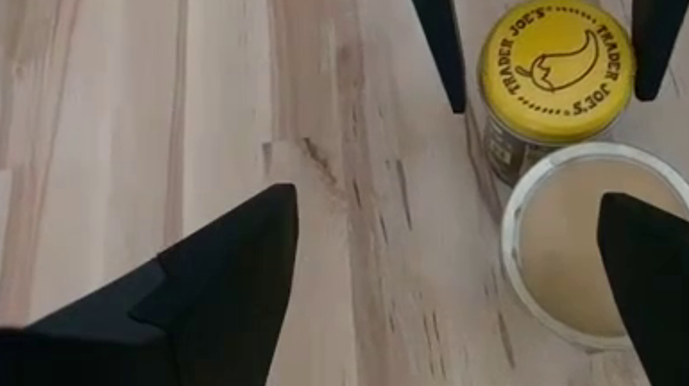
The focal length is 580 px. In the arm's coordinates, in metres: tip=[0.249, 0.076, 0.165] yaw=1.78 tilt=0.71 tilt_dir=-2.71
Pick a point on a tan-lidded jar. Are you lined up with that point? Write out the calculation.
Tan-lidded jar: pixel (552, 260)
Spot straight below the gripper: (490, 276)
Gap right in the picture ~ 0.021 m
Gap up in the picture ~ -0.002 m
Picture right, in the arm's axes = (cos(yaw), sin(yaw)) = (cos(1.78), sin(1.78)) = (-0.208, 0.978)
Picture up, in the arm's axes = (-sin(yaw), cos(yaw)) = (-0.978, -0.208)
Move = gap right * picture right + gap up * picture up = 0.021 * (-0.208, 0.978) + (-0.002) * (-0.978, -0.208) = (-0.002, 0.021) m
New position = tip + move = (0.249, 0.076) + (-0.002, 0.021) = (0.247, 0.097) m
Distance to move = sqrt((-0.002)**2 + 0.021**2) = 0.021 m
Lined up (within 0.02 m)? 0.021 >= 0.02, so no
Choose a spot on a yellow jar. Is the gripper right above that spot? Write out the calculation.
Yellow jar: pixel (557, 63)
Spot straight below the gripper: (490, 276)
Gap right in the picture ~ 0.028 m
Gap up in the picture ~ 0.058 m
Picture right, in the arm's axes = (cos(yaw), sin(yaw)) = (cos(1.78), sin(1.78)) = (-0.208, 0.978)
Picture up, in the arm's axes = (-sin(yaw), cos(yaw)) = (-0.978, -0.208)
Move = gap right * picture right + gap up * picture up = 0.028 * (-0.208, 0.978) + 0.058 * (-0.978, -0.208) = (-0.063, 0.015) m
New position = tip + move = (0.249, 0.076) + (-0.063, 0.015) = (0.186, 0.091) m
Distance to move = sqrt((-0.063)**2 + 0.015**2) = 0.065 m
Lined up (within 0.02 m)? 0.065 >= 0.02, so no
